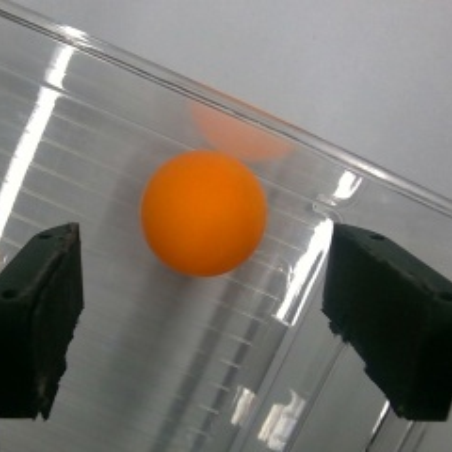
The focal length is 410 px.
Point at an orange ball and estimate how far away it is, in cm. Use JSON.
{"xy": [204, 213], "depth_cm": 12.1}
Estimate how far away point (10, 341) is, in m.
0.07
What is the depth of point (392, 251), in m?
0.09
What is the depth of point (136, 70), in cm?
16.0
